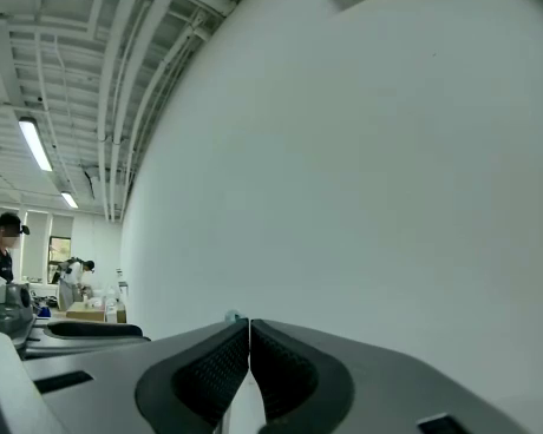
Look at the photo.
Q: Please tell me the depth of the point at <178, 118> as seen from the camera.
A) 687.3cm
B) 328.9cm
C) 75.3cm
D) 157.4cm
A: C) 75.3cm
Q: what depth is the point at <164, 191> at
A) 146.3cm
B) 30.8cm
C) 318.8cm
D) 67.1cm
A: D) 67.1cm
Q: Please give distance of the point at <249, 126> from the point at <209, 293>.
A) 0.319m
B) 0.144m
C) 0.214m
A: A) 0.319m
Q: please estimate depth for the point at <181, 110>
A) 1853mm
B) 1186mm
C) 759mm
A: C) 759mm
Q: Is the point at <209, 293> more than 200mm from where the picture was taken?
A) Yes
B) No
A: A) Yes
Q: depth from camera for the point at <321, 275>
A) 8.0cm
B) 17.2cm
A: B) 17.2cm
